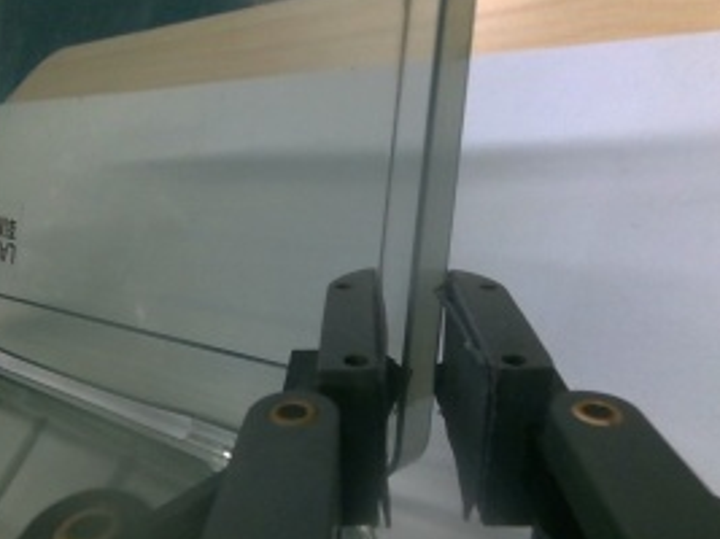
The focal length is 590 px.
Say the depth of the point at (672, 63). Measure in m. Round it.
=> Maybe 0.17 m.
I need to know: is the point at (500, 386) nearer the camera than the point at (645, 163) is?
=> Yes.
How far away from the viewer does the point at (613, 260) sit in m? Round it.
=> Around 0.14 m.
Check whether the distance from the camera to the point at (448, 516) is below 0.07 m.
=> No.
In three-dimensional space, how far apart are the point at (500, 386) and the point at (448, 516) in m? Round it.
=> Close to 0.06 m.
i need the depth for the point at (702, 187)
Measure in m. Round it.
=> Its depth is about 0.14 m.
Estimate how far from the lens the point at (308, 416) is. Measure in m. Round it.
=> It's about 0.07 m away.
